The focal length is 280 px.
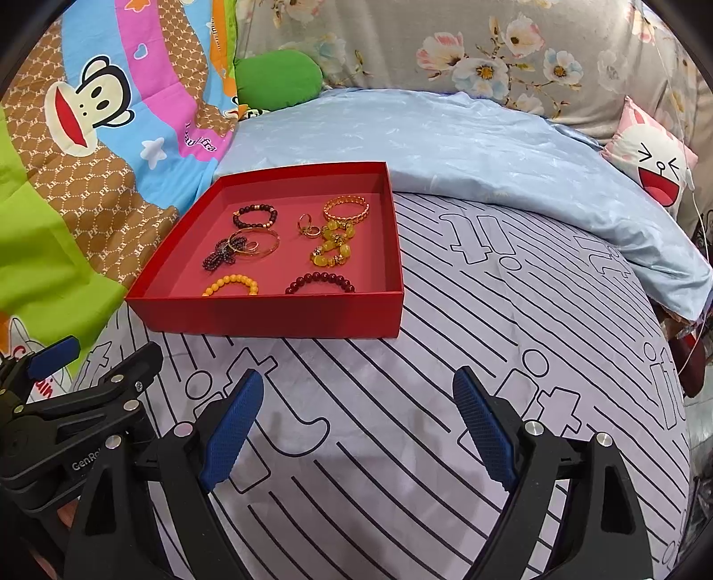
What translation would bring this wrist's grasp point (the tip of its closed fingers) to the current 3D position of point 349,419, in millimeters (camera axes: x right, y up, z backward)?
(-6, -40, -38)

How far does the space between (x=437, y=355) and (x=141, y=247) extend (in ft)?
1.25

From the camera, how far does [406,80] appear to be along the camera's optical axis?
0.79 meters

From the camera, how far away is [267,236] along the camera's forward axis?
12.03 inches

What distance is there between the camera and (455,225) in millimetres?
306

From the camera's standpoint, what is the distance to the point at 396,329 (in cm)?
19.7

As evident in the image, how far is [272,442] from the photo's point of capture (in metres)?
0.16

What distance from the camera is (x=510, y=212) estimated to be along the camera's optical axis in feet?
1.07

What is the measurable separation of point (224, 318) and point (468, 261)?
23.1 centimetres

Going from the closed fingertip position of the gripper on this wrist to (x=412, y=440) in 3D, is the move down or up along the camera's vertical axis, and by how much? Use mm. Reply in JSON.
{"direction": "down", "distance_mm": 51}

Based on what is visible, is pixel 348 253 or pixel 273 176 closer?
pixel 348 253

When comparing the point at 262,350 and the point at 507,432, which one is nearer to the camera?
the point at 507,432

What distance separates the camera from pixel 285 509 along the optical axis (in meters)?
0.13

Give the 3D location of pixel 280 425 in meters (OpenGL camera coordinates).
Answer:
(-0.051, -0.083, -0.165)

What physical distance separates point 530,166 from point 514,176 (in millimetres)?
103

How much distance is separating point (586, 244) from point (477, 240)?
19.0 cm

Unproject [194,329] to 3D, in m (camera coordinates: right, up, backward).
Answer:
(-0.141, -0.025, -0.209)

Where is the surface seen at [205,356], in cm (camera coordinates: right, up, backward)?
(-12.6, -4.6, -20.1)

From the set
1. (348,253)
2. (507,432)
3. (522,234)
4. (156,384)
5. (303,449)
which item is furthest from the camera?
(522,234)

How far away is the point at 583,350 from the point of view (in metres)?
0.18

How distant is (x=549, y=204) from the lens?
0.31 metres

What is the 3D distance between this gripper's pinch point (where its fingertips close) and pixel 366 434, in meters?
0.06

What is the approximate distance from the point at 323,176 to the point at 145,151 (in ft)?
1.01

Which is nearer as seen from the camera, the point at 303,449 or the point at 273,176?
the point at 303,449

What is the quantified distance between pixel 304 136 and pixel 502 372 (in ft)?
1.66

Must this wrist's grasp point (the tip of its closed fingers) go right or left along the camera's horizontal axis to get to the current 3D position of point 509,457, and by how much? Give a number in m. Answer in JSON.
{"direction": "right", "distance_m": 0.043}

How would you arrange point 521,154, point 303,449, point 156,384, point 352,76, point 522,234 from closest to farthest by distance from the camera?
point 303,449 < point 156,384 < point 522,234 < point 521,154 < point 352,76
